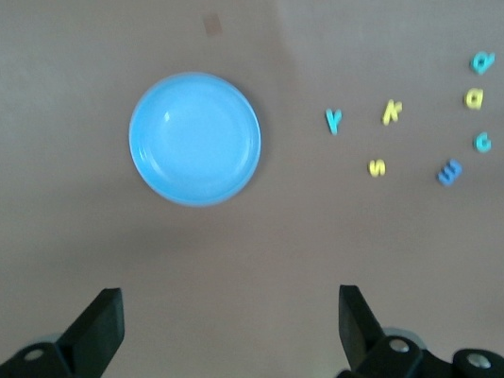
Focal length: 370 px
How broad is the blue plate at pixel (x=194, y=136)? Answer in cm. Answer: Best guess: 19.6 cm.
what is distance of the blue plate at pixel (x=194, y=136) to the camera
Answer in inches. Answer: Around 22.3 in.
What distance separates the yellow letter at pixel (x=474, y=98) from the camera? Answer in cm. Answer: Roughly 56.6 cm.
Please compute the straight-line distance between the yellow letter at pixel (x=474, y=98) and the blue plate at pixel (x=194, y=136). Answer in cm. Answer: Around 43.9 cm, point to point.
